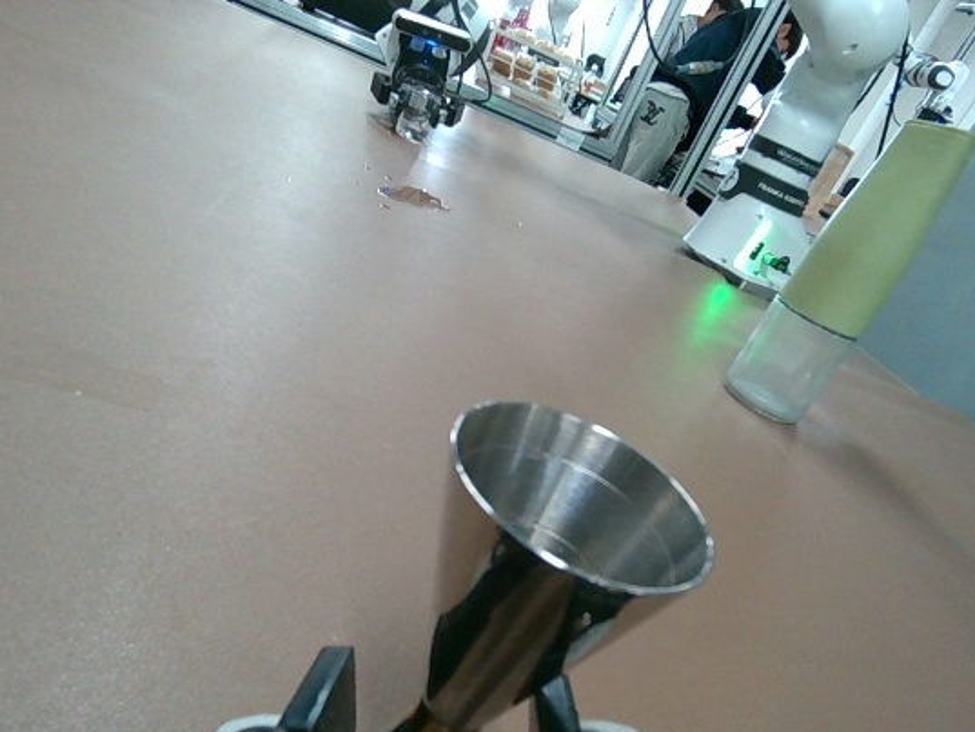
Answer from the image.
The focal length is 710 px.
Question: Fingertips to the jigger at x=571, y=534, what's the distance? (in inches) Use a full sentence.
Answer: From the end effector fingertips to the jigger at x=571, y=534 it is 2.5 in.

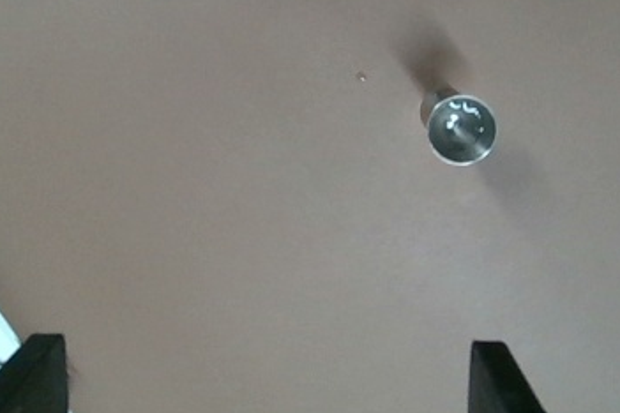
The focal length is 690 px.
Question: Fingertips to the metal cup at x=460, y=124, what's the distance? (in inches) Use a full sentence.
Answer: From the end effector fingertips to the metal cup at x=460, y=124 it is 13.2 in.

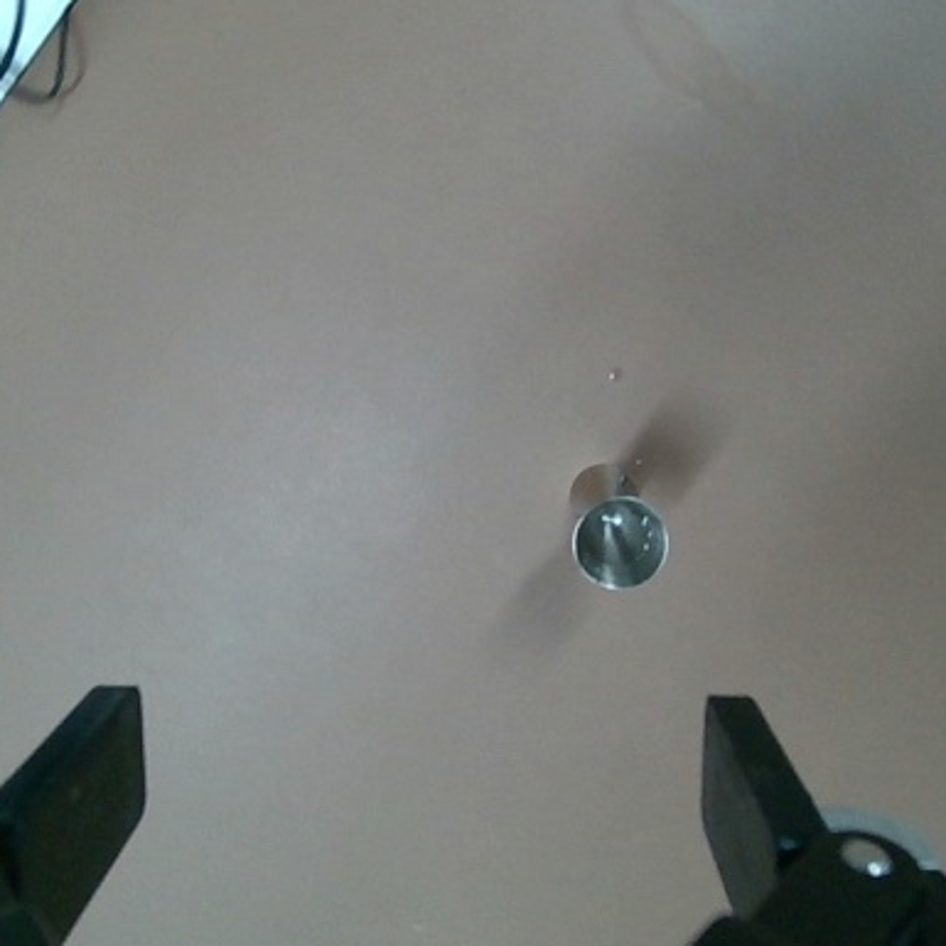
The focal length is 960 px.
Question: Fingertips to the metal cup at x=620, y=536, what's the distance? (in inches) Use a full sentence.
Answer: From the end effector fingertips to the metal cup at x=620, y=536 it is 13.1 in.

